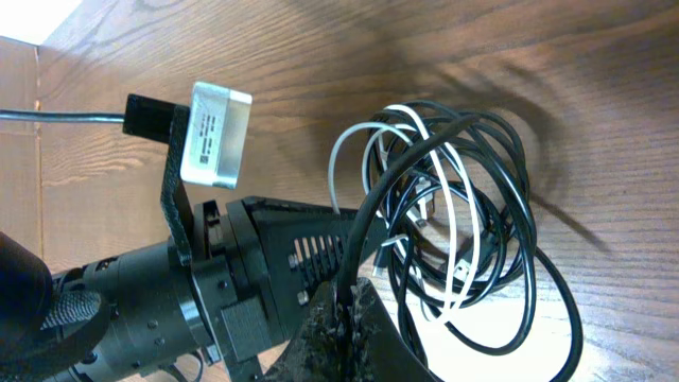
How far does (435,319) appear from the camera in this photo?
9.32 inches

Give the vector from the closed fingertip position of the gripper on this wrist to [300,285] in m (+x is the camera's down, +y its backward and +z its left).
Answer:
(0.010, -0.067, 0.016)

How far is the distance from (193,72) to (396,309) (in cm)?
37.9

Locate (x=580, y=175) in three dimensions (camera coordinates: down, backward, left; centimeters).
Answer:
(-0.8, -20.7, -14.8)

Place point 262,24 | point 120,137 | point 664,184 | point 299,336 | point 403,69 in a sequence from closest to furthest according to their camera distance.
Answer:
point 299,336, point 664,184, point 403,69, point 262,24, point 120,137

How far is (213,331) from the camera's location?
13.5 cm

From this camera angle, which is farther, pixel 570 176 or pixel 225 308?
pixel 570 176

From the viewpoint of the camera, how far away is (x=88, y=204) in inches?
25.54

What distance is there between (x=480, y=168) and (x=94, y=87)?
0.692 m

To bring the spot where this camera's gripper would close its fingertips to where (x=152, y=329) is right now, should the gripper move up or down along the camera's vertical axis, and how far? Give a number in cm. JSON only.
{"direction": "down", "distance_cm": 2.5}

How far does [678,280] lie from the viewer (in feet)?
0.599

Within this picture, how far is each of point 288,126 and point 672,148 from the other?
285 millimetres

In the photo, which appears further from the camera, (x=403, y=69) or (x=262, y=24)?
(x=262, y=24)

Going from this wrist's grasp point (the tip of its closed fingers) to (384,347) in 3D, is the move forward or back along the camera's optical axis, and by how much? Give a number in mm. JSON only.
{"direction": "back", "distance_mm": 33}

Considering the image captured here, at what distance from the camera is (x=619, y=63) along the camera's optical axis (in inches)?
7.72

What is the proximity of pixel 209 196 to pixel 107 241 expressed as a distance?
311 mm

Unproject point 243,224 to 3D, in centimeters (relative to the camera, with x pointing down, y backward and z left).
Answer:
(1.6, -16.0, 4.3)

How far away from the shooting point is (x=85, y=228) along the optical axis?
66.0 cm

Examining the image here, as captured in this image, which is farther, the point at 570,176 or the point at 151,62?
the point at 151,62

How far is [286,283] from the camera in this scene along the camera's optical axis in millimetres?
155

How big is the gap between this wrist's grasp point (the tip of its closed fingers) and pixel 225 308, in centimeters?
6.0

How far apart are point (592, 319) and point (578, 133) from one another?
0.112 m

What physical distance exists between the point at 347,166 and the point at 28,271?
225 mm

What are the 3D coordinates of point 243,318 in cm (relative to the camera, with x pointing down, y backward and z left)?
(5.2, -13.7, 3.7)

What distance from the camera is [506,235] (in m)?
0.202

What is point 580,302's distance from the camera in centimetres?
20.7

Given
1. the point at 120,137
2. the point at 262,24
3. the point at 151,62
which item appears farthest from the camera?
the point at 120,137
